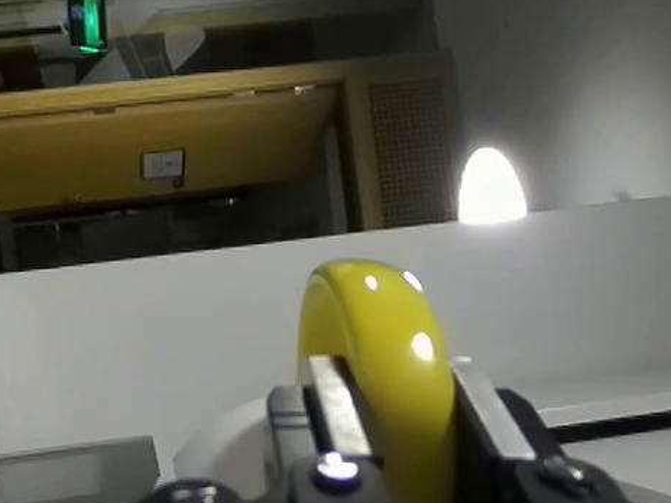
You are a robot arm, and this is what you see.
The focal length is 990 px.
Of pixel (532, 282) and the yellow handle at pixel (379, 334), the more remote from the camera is pixel (532, 282).
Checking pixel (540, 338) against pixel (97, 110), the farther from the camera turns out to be pixel (97, 110).
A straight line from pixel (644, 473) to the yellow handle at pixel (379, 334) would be 0.86m long.
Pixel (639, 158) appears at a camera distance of 3.06m.
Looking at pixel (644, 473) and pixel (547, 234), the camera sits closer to pixel (644, 473).
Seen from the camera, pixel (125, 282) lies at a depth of 1.55m.
